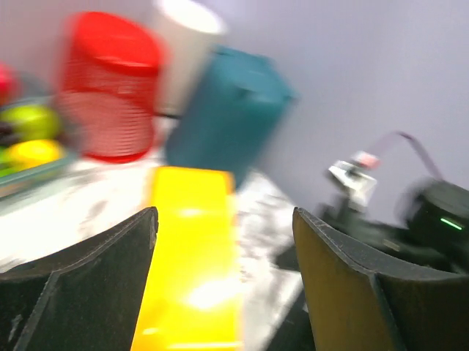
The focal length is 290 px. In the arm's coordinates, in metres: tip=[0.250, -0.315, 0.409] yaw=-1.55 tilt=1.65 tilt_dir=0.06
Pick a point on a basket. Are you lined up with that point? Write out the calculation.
Basket: pixel (15, 183)
Spot straight below the gripper: below the image
Offset right in the image ≈ -0.211 m
Offset up in the image ≈ 0.202 m
Image right, in the arm's axes = (cos(yaw), sin(yaw)) = (cos(-1.55), sin(-1.55)) = (0.021, -1.000)
Image up, in the arm's axes = (-sin(yaw), cos(yaw)) = (1.000, 0.021)
Move = offset right × image right + offset up × image up = -0.211 × (0.021, -1.000) + 0.202 × (1.000, 0.021) = (0.198, 0.215) m
Goal = tip + move = (0.250, -0.315) + (0.198, 0.215) = (0.448, -0.100) m
Length of the move = √(0.198² + 0.215²) = 0.292 m
Lined up (within 0.02 m)? 0.292 ≥ 0.02, so no
